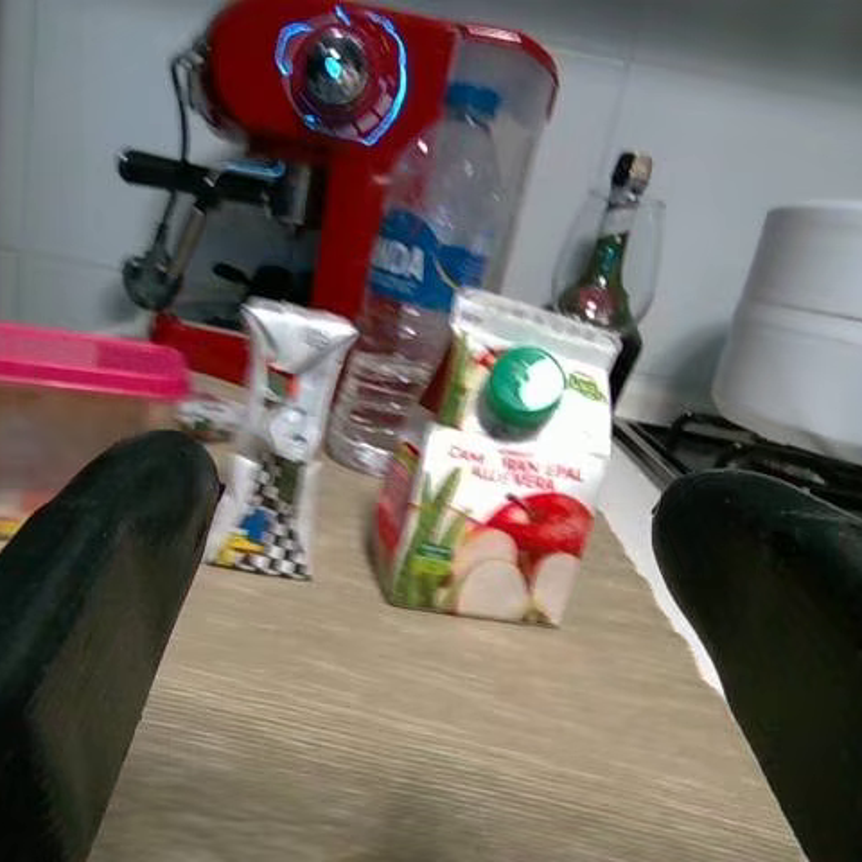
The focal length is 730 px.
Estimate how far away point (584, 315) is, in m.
0.591
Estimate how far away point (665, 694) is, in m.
0.247
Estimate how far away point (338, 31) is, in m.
0.476
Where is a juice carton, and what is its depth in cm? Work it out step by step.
Location: (496, 460)
Edges: (452, 613), (547, 312)
Apparent span = √((547 − 452)² + (613 − 312)²) = 316 px
Physical span ≈ 12.0 cm
Depth = focal length × physical span ÷ apparent span = 730 × 12.0 ÷ 316 = 27.7 cm
